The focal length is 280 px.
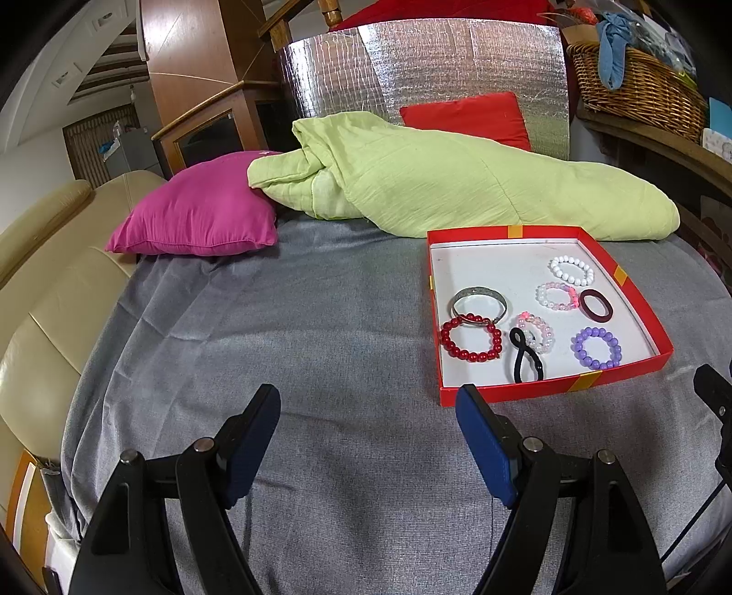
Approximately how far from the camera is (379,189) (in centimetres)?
40.5

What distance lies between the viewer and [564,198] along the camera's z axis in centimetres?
35.3

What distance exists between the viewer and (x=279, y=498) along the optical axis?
19.1cm

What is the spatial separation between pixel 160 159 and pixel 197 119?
3.770 meters

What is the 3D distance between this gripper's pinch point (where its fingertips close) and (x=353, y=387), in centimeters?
14.0

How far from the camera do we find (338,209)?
46.4 centimetres

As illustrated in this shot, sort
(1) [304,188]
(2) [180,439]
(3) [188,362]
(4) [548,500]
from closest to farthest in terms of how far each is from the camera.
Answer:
(4) [548,500] < (2) [180,439] < (3) [188,362] < (1) [304,188]

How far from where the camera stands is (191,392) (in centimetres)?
30.0

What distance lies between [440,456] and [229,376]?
25.2 cm

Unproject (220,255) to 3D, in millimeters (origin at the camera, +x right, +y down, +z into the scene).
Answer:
(-292, -120, 506)

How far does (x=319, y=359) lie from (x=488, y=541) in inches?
9.54

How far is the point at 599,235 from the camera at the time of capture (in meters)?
0.343

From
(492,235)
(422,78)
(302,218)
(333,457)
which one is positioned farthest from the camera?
(422,78)

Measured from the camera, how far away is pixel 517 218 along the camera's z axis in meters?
0.390

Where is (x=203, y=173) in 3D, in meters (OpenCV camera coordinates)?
(-0.368, -0.321, 0.505)

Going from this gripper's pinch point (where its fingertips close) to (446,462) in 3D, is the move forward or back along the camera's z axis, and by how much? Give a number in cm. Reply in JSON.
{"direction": "forward", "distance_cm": 6.1}

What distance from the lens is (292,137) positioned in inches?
34.84

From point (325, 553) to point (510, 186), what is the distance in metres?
0.515

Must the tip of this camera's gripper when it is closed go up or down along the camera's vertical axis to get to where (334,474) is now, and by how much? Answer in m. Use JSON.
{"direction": "down", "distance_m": 0.095}

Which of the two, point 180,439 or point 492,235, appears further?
point 492,235

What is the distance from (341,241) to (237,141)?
619 millimetres

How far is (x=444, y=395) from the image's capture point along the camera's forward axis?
0.713ft

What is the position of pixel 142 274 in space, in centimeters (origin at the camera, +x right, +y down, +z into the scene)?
(-50.2, -9.0, 48.2)

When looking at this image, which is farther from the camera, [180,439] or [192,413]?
[192,413]

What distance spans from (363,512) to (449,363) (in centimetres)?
15.6

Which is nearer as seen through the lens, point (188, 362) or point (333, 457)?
point (333, 457)

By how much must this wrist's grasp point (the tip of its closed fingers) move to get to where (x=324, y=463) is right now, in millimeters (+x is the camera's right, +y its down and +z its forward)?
(-34, 89, 79)
